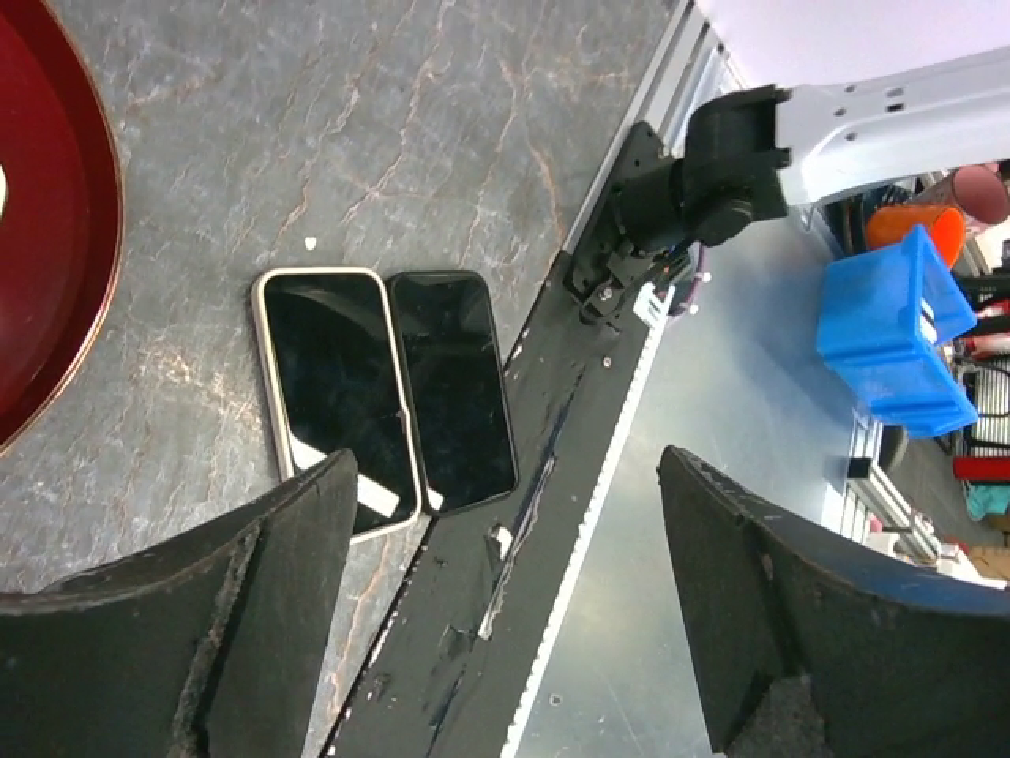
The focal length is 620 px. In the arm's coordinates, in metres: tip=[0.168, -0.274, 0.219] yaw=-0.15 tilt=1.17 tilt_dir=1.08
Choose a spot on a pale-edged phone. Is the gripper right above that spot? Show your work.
Pale-edged phone: at (335, 395)
Spot straight below the gripper: (255, 477)
Gap right in the picture ≈ 0.036 m
Gap up in the picture ≈ 0.044 m
Picture right, in the arm's axes = (cos(yaw), sin(yaw)) = (cos(-0.15), sin(-0.15)) = (0.989, -0.149)
Picture up, in the arm's axes = (-sin(yaw), cos(yaw)) = (0.149, 0.989)
Move = gap right · picture right + gap up · picture up = 0.036 · (0.989, -0.149) + 0.044 · (0.149, 0.989) = (0.042, 0.038) m
New position = tip + move = (0.168, -0.274) + (0.042, 0.038) = (0.210, -0.236) m
Distance to move = √(0.042² + 0.038²) = 0.057 m
Lined up (within 0.02 m)? 0.057 ≥ 0.02, so no
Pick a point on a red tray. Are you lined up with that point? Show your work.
Red tray: at (63, 239)
Spot straight below the gripper: (255, 477)
Gap right in the picture ≈ -0.091 m
Gap up in the picture ≈ 0.103 m
Picture right, in the arm's axes = (cos(yaw), sin(yaw)) = (cos(-0.15), sin(-0.15)) = (0.989, -0.149)
Picture up, in the arm's axes = (-sin(yaw), cos(yaw)) = (0.149, 0.989)
Move = gap right · picture right + gap up · picture up = -0.091 · (0.989, -0.149) + 0.103 · (0.149, 0.989) = (-0.075, 0.115) m
New position = tip + move = (0.168, -0.274) + (-0.075, 0.115) = (0.093, -0.159) m
Distance to move = √((-0.075)² + 0.115²) = 0.137 m
Lined up (within 0.02 m)? 0.137 ≥ 0.02, so no
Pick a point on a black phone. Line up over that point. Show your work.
Black phone: at (453, 384)
Spot straight below the gripper: (255, 477)
Gap right in the picture ≈ 0.114 m
Gap up in the picture ≈ 0.059 m
Picture right, in the arm's axes = (cos(yaw), sin(yaw)) = (cos(-0.15), sin(-0.15)) = (0.989, -0.149)
Picture up, in the arm's axes = (-sin(yaw), cos(yaw)) = (0.149, 0.989)
Move = gap right · picture right + gap up · picture up = 0.114 · (0.989, -0.149) + 0.059 · (0.149, 0.989) = (0.122, 0.041) m
New position = tip + move = (0.168, -0.274) + (0.122, 0.041) = (0.290, -0.233) m
Distance to move = √(0.122² + 0.041²) = 0.129 m
Lined up to begin with (within 0.02 m)? 0.129 ≥ 0.02, so no
